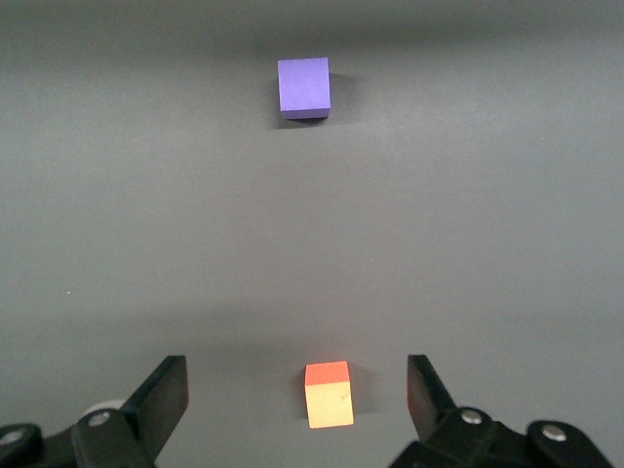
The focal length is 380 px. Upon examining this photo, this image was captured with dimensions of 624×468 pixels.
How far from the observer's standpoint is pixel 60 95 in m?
0.52

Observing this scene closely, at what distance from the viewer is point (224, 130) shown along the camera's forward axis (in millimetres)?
521

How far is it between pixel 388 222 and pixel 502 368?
28.1 centimetres

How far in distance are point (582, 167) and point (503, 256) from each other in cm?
16.5

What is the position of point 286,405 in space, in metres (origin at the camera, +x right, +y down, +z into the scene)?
(-0.043, 0.257, 0.570)

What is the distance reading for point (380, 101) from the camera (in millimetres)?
515

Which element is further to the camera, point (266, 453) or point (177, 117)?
point (266, 453)

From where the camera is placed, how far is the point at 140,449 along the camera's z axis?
0.09 metres

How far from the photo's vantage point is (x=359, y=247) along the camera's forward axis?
1.771 feet

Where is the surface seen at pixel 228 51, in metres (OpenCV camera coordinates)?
(-0.116, -0.250, 0.508)

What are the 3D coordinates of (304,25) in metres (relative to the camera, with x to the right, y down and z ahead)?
(-0.013, -0.282, 0.504)

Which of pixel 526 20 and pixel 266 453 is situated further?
pixel 266 453

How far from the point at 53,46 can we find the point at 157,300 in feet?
1.24

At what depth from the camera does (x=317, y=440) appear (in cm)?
57.7

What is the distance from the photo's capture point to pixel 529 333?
55.4 cm

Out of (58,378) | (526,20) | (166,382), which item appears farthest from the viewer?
(58,378)

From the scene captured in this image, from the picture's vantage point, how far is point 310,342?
558 millimetres

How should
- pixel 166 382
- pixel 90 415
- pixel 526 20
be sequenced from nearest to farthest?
1. pixel 90 415
2. pixel 166 382
3. pixel 526 20

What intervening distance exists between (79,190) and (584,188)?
0.71 meters

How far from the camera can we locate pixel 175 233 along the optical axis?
53.9 centimetres

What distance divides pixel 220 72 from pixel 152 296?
33.3 centimetres

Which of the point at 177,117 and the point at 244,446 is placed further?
the point at 244,446

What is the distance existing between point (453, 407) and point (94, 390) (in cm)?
62.0
